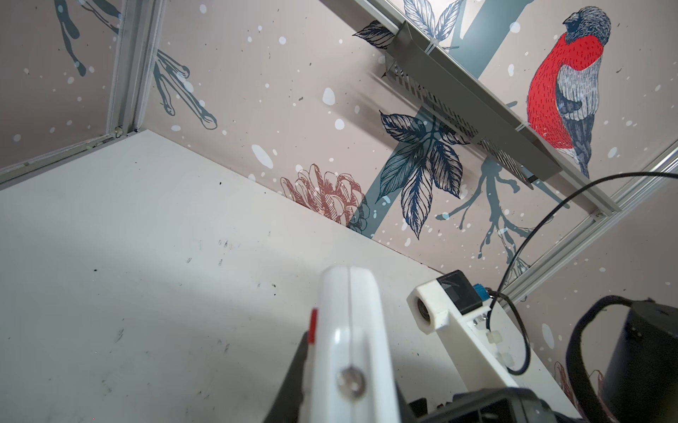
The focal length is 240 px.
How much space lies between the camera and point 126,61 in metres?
0.441

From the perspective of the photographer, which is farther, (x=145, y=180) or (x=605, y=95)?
(x=605, y=95)

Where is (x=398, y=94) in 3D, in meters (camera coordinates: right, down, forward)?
(0.139, -0.237, 0.543)

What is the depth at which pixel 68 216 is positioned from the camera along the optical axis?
0.281m

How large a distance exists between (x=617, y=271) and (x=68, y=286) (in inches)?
43.57

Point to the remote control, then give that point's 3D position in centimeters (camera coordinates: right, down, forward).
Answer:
[348,330], at (0.3, 3.4, 6.9)

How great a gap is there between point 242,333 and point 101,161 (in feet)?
1.097

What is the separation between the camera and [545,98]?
0.566 meters

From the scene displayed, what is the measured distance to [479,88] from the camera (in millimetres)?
486

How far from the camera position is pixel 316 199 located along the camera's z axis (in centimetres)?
64.0

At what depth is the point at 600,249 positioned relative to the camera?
0.694m

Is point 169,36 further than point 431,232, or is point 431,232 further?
point 431,232

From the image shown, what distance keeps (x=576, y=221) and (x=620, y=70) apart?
39.5 cm

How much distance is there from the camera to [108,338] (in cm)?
22.0

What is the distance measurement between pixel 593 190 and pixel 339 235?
0.683 meters

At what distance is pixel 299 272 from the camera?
419mm

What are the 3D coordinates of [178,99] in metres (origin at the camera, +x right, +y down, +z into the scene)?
(-0.335, -0.210, 0.503)

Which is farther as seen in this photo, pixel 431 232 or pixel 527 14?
pixel 431 232
